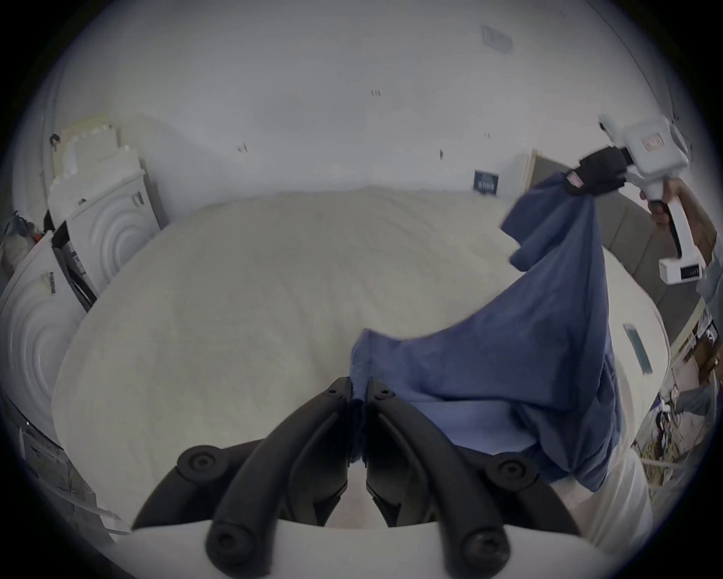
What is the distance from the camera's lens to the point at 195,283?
0.389 m

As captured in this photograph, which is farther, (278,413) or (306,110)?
(306,110)

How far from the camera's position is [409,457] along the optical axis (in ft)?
0.174

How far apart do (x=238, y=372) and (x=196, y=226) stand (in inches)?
28.57

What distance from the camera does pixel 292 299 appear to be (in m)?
0.354

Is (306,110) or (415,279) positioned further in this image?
(306,110)

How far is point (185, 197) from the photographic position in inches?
33.57

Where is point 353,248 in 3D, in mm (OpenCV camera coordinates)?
(-19, -94, 477)

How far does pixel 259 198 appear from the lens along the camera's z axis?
84.3 centimetres

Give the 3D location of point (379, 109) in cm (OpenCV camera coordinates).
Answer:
(7.9, -81.8, 73.9)

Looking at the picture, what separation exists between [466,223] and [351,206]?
391 mm

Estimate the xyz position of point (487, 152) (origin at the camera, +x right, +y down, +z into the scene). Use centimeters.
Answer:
(68.7, -75.3, 87.6)

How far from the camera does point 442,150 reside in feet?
2.879

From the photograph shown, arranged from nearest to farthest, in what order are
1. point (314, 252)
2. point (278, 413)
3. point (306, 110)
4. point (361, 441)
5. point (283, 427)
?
point (283, 427)
point (361, 441)
point (278, 413)
point (314, 252)
point (306, 110)

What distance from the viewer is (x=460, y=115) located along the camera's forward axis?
2.477 feet

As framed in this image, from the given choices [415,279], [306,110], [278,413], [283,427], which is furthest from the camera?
[306,110]

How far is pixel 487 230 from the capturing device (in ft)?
1.899

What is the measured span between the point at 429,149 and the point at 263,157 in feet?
2.650

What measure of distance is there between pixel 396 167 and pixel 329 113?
1.345ft

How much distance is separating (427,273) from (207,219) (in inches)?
33.36

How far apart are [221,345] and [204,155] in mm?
1069

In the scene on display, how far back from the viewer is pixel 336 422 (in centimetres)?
7.6

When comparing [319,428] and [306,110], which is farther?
[306,110]
